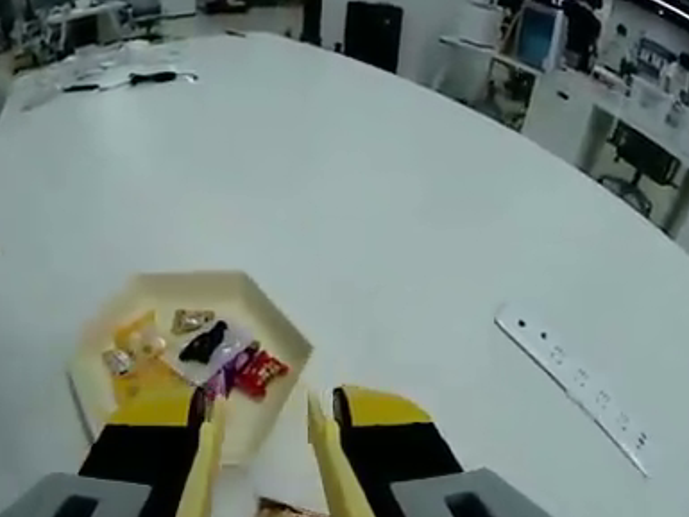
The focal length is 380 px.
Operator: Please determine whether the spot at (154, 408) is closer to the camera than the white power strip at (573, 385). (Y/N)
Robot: Y
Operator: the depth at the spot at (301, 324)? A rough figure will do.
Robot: About 38 cm
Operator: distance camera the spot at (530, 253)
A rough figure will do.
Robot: About 52 cm
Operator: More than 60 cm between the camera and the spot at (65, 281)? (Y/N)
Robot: N
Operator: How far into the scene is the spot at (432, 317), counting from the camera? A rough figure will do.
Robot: About 41 cm
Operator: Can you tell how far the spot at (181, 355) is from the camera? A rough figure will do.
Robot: About 30 cm
